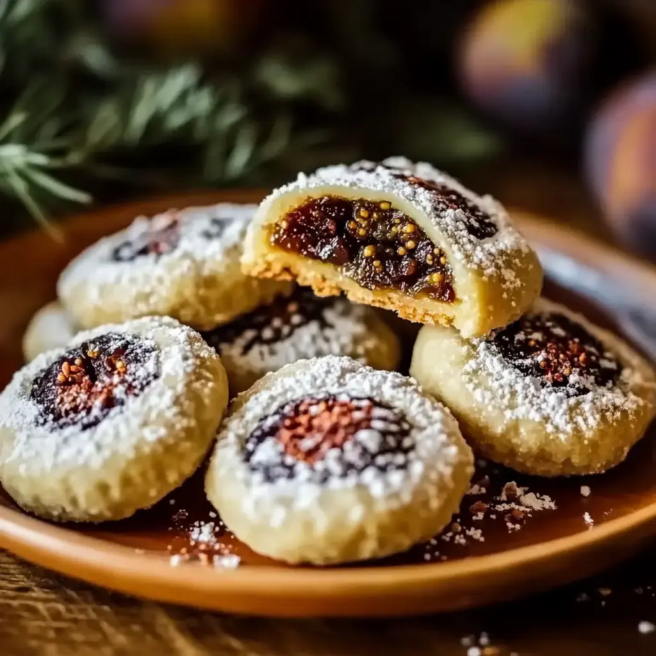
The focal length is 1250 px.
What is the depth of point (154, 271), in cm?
23.6
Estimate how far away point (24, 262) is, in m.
0.27
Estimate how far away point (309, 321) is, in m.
0.24
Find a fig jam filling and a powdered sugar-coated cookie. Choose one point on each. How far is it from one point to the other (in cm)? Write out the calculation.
Fig jam filling: pixel (368, 245), depth ≈ 22.9 cm
Powdered sugar-coated cookie: pixel (396, 244), depth ≈ 22.7 cm
Offset across the image ≈ 0.5 cm
Depth offset = 22.9 - 22.7 = 0.2 cm
Straight-line distance = sqrt(offset across the image^2 + depth offset^2) = sqrt(0.5^2 + 0.2^2) = 0.5 cm
